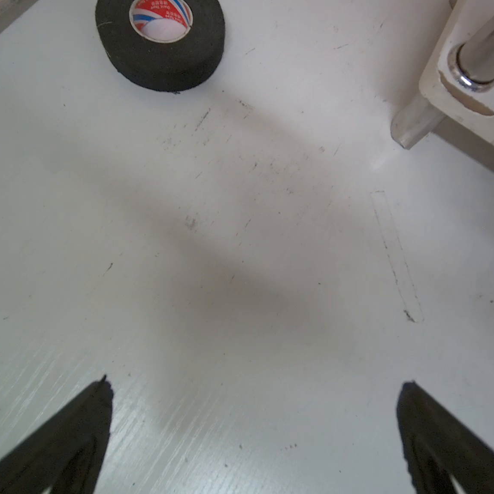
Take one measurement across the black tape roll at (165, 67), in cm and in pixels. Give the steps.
Real size: about 8.4 cm
Edges: (99, 35), (224, 35)
Size in pixels = 224 - 99 = 125 px
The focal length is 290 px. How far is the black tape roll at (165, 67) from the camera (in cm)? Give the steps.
Distance from the camera = focal length * real size / size in pixels = 290 * 8.4 / 125 = 19.5 cm
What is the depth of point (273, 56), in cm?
23.0
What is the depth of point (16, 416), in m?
0.152
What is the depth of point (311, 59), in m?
0.235
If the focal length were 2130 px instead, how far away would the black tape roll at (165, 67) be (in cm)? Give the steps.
Distance from the camera = focal length * real size / size in pixels = 2130 * 8.4 / 125 = 143.1 cm
